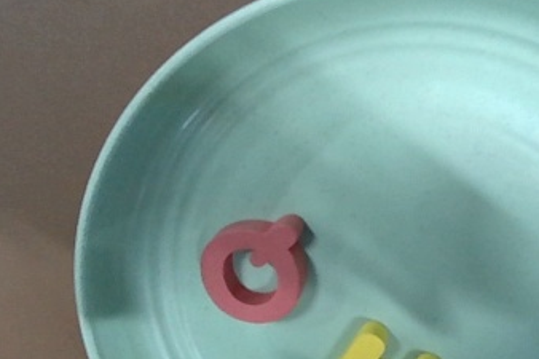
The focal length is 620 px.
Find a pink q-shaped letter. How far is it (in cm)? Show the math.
Pixel: (270, 240)
Endpoints: (201, 275), (306, 266)
Size in pixels = sqrt((306 - 201)^2 + (275 - 266)^2) = 105 px
Physical size: about 3.3 cm
Depth = focal length * physical size / size in pixels = 620 * 3.3 / 105 = 19.5 cm
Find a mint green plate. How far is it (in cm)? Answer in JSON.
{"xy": [530, 190], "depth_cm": 17.7}
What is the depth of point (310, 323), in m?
0.20
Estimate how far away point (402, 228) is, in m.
0.19
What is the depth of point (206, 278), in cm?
19.1
